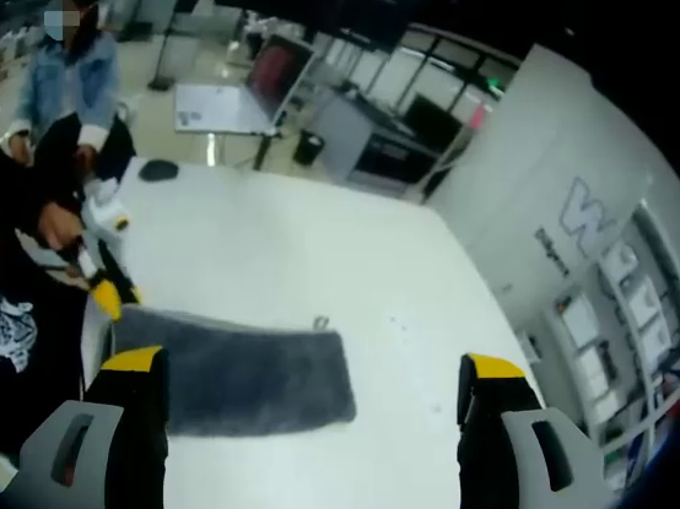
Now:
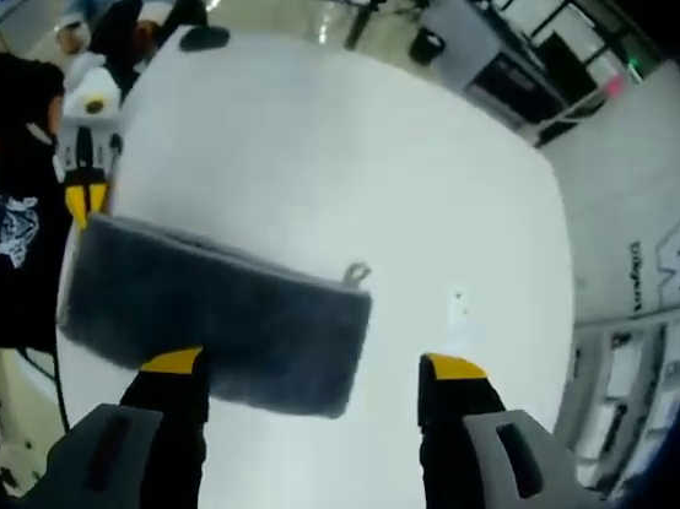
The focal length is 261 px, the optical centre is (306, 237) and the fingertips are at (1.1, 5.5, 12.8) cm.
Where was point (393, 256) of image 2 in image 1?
[340, 306]
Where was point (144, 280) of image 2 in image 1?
[184, 347]
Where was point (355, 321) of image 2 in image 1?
[335, 351]
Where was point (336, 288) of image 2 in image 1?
[311, 332]
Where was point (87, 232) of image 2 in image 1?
[120, 322]
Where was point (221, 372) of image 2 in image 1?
[262, 407]
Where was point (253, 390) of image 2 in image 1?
[287, 416]
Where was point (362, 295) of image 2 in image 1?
[331, 332]
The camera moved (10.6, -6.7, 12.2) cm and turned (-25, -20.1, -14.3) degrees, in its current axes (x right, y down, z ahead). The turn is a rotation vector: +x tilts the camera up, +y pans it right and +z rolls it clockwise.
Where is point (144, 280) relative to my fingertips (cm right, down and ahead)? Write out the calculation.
Match in image 1: (184, 347)
Lens distortion: large, but it mostly cancels out here
Without the rotation = (184, 347) rotated by (25, 20.1, 14.3) degrees = (281, 205)
Parallax in x = 281 - 144 = 137 px
Pixels from centre = 281 - 306 = -25 px
Depth = (focal length * move right - pixels from centre * move ahead) / parallax = (261 * 10.6 - (-25) * 12.2) / 137 = (2766.6 - (-305)) / 137 = 3071.6 / 137 = 22.4 cm
Right of the camera: about -16.3 cm
Down from the camera: about 4.3 cm
Offset = (right, down, depth) - fingertips = (-16.3, 4.3, 22.4) - (1.1, 5.5, 12.8) = (-17.4, -1.2, 9.6) cm
Is that point where the fingertips would close? no
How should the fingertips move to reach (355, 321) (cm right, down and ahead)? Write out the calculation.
Match in image 1: (335, 351)
Lens distortion: too large to triangulate
Depth by eye: about 29.2 cm
Right of the camera: about 5.8 cm
Down from the camera: about 9.9 cm
Offset = (right, down, depth) - fingertips = (5.8, 9.9, 29.2) - (1.1, 5.5, 12.8) = (4.7, 4.4, 16.4) cm
Is that point where the fingertips would close? no
